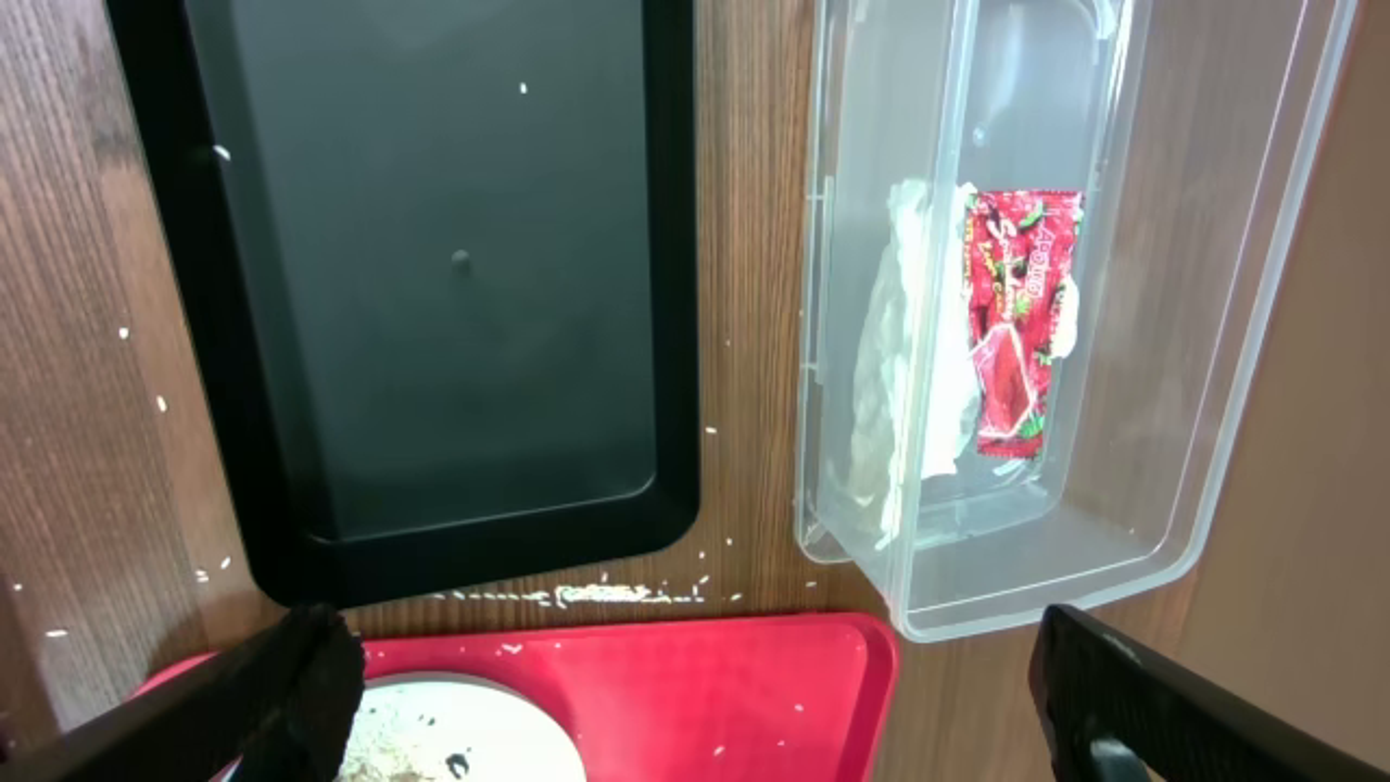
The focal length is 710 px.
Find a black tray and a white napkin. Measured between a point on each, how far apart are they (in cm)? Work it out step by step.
Black tray: at (435, 283), depth: about 29.6 cm
White napkin: at (891, 372), depth: about 30.3 cm
Offset in the image plane: about 19.7 cm
Depth offset = 30.3 - 29.6 = 0.7 cm
Distance = sqrt(offset in the image plane^2 + depth offset^2) = sqrt(19.7^2 + 0.7^2) = 19.7 cm
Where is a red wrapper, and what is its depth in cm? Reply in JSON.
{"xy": [1017, 316], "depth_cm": 34.4}
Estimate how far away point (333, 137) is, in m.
0.269
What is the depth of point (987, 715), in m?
0.513
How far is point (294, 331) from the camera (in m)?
0.285
